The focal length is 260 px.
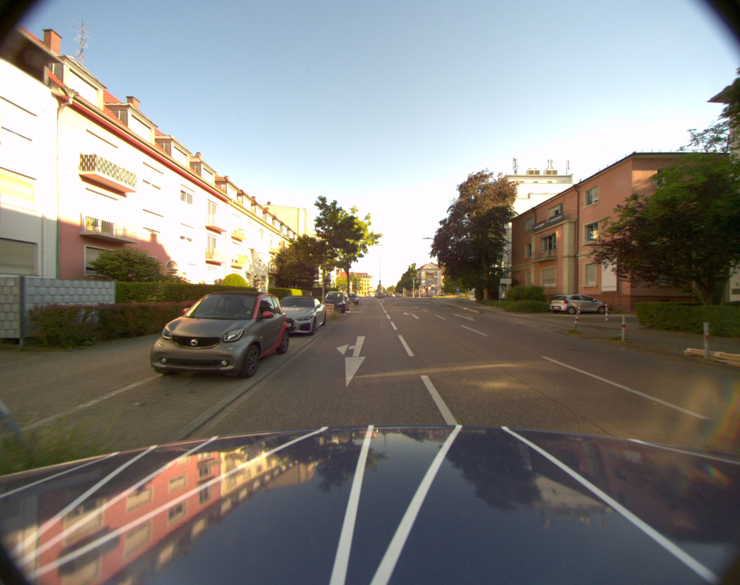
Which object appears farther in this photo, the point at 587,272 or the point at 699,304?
the point at 587,272

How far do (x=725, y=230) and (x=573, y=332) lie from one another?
574cm

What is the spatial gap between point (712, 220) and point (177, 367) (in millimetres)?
16546

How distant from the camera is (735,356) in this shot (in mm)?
7132

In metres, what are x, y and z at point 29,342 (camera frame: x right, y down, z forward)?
(-8.10, 1.12, 6.16)

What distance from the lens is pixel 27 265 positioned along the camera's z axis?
11.0m

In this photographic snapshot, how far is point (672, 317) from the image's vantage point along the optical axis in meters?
9.57

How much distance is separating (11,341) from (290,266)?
32.1 meters

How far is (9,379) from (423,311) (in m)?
21.3

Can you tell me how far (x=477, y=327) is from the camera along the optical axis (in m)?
13.0

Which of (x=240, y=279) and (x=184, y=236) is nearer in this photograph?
(x=184, y=236)

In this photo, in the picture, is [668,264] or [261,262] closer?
[668,264]

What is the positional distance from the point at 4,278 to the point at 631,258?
24360mm

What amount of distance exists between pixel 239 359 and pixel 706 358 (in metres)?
10.3

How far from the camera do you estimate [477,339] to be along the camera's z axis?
9313 millimetres

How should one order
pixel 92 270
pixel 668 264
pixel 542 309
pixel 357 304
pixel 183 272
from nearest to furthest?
pixel 668 264 < pixel 92 270 < pixel 183 272 < pixel 542 309 < pixel 357 304

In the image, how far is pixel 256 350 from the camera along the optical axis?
16.3ft

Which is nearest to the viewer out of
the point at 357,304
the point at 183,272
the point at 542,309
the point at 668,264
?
the point at 668,264

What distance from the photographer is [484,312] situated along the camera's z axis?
22.8 metres

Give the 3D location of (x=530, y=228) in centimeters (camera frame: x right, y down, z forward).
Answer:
(1914, -806, 3138)

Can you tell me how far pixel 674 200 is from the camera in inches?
409

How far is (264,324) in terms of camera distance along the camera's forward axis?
203 inches

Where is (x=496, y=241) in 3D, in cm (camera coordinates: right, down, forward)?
(1606, -694, 3344)
